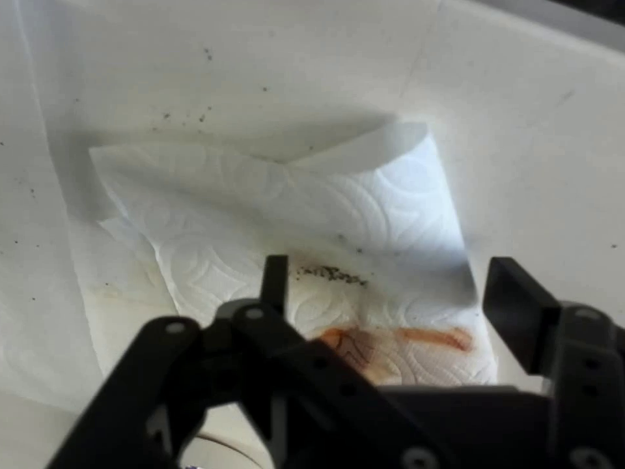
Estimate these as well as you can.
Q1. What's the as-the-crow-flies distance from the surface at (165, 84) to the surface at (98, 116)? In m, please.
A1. 0.032m

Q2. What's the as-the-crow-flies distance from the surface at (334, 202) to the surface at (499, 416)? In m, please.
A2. 0.083m

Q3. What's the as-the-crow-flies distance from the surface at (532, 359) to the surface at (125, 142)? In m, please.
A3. 0.153m

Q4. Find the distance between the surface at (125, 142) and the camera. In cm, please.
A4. 17.6cm

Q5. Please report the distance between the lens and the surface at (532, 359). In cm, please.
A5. 13.4cm

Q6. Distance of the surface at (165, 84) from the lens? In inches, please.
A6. 6.2in

